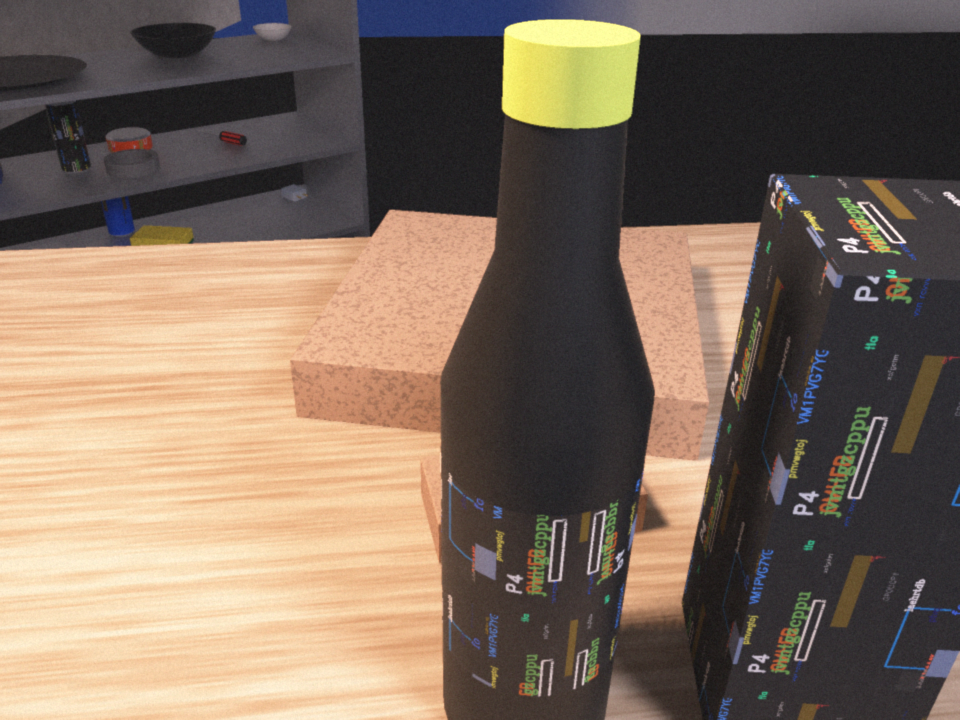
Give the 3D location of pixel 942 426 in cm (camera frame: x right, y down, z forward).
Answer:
(11.7, 1.7, 21.3)

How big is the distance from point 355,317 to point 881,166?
2.856m

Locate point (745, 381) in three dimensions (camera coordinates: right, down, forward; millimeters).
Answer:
(84, 7, 266)

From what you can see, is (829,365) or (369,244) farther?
(369,244)

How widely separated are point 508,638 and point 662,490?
0.178 m

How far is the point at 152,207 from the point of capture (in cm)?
243.0

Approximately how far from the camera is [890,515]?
229 mm

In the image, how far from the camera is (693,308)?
0.487 metres

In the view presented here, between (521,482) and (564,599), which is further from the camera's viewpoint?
(564,599)

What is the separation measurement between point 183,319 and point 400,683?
317mm

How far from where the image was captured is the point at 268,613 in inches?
13.33

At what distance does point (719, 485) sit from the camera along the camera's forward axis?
29.2 centimetres

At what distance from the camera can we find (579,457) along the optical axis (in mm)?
213

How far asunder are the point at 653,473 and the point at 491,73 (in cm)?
373.1

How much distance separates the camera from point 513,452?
21.3 cm

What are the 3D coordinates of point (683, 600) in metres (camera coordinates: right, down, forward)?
(0.083, 0.098, 0.342)

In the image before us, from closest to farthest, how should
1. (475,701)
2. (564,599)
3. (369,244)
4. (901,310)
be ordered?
(901,310), (564,599), (475,701), (369,244)

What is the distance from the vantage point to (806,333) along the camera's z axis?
8.33 inches

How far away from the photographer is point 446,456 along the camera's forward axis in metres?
0.236

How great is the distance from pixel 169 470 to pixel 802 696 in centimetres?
29.9

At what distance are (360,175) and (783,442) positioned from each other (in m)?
1.673

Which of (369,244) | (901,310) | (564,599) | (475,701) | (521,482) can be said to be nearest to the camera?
(901,310)
